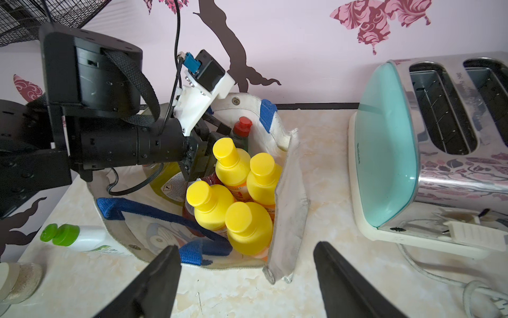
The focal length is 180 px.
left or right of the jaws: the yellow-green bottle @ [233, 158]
Left.
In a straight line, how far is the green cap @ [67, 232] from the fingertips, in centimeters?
The gap is 35.9 cm.
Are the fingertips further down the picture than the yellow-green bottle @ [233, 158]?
Yes.
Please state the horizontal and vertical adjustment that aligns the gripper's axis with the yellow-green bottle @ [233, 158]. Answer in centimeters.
Shift 2.0 cm left and 2.0 cm down.
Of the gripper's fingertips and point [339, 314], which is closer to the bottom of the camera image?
Point [339, 314] is nearer the bottom of the camera image than the gripper's fingertips.
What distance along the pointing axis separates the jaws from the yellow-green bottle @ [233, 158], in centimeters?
Roughly 14.0 cm.
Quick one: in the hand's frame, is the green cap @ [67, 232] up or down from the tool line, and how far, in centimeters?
Move 15.0 cm down.
